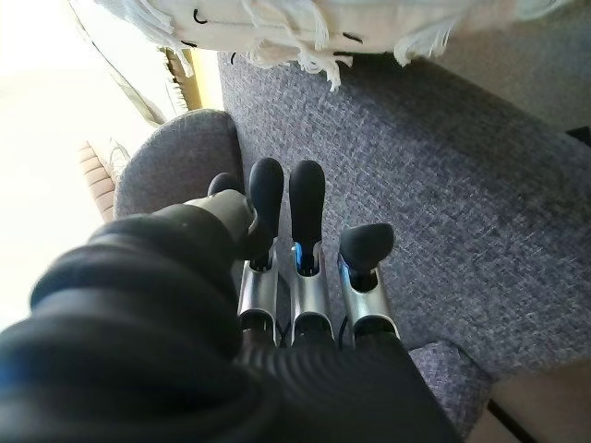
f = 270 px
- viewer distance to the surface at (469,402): 281 mm
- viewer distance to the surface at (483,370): 276 mm
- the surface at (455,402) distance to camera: 282 mm
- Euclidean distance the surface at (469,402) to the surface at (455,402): 14 mm
